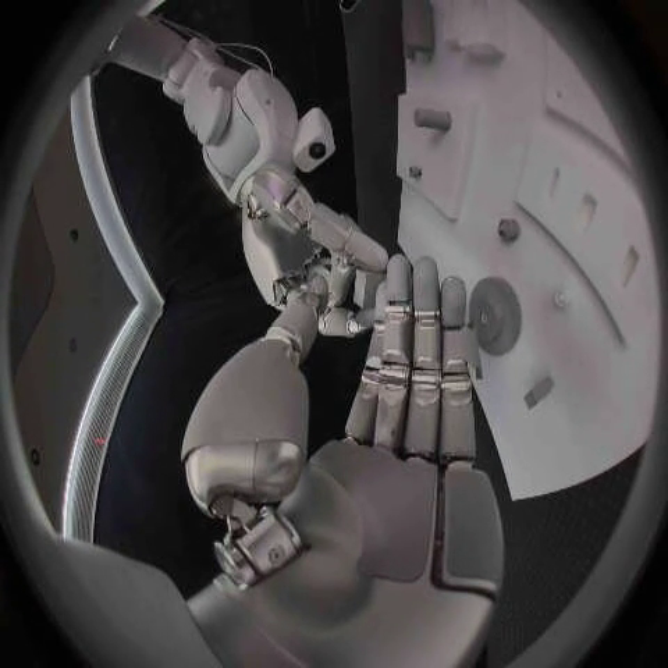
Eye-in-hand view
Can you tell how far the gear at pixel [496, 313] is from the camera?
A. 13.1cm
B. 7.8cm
A.
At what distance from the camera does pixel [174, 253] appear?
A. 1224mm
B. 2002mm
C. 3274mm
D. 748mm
A.
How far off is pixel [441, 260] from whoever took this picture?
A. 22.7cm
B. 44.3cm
A.
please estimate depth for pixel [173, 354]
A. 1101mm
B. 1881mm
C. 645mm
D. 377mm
A.
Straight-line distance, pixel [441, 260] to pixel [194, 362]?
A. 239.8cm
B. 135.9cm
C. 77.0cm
B.
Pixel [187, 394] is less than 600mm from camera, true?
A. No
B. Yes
A.
